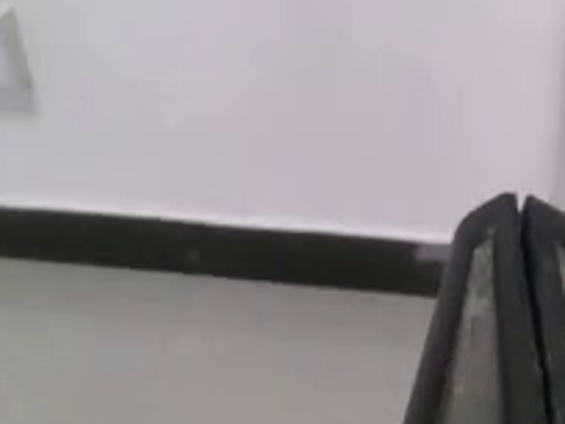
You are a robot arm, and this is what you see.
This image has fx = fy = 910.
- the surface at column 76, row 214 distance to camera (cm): 98
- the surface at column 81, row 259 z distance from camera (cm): 100
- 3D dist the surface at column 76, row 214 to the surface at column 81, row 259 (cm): 6
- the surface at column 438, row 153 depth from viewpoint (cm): 85
